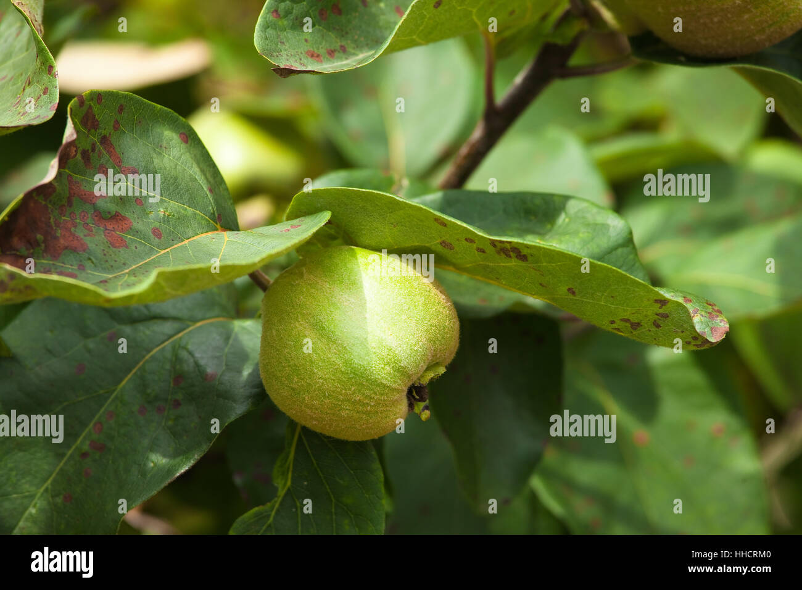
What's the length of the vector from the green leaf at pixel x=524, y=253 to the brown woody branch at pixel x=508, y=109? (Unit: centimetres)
I'd say 8.7 cm.
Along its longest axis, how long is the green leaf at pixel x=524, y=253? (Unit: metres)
I'd say 0.094 m.
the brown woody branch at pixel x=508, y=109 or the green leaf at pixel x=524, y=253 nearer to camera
The green leaf is closest.
